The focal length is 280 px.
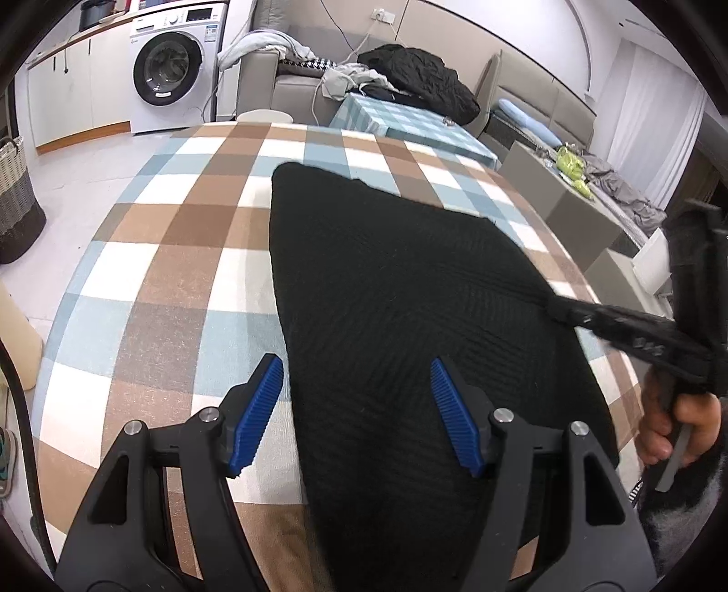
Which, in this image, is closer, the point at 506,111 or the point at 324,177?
the point at 324,177

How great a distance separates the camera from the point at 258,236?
0.279 meters

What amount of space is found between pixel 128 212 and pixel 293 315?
0.903ft

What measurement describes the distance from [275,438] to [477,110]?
220.8 centimetres

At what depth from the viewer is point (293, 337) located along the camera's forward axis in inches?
7.06

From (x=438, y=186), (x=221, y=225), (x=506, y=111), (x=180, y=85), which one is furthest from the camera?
(x=506, y=111)

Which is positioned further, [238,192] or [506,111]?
[506,111]

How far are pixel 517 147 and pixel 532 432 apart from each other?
1.239 m

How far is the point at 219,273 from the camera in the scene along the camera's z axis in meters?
0.236

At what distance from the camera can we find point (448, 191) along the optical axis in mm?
473

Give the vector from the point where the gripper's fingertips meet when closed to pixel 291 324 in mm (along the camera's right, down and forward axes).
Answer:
(-44, -9, 56)

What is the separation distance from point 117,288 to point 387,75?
1.913m

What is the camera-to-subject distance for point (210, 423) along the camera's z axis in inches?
2.65

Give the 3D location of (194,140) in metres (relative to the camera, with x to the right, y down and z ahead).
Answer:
(-0.297, -0.268, 0.401)

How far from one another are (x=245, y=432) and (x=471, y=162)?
764 millimetres

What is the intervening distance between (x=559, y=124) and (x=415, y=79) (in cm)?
242.8

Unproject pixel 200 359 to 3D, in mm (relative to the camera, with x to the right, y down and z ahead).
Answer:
(-117, 54, 182)

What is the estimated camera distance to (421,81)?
1.479 m

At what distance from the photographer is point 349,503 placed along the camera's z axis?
0.397 ft

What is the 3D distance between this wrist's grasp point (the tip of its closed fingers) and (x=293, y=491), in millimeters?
104

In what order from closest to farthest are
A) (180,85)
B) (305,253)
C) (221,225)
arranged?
(305,253) < (221,225) < (180,85)

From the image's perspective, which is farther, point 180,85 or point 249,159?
point 180,85

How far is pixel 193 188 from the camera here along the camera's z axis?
1.015 ft

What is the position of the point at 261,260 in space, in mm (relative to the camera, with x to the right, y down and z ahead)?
(-92, -25, 259)

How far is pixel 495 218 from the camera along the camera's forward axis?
457 mm

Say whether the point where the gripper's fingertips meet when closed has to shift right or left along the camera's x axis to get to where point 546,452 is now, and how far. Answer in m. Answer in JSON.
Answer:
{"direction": "right", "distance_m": 0.056}

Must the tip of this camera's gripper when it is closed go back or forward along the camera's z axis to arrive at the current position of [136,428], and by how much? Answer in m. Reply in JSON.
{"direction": "back", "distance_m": 0.073}
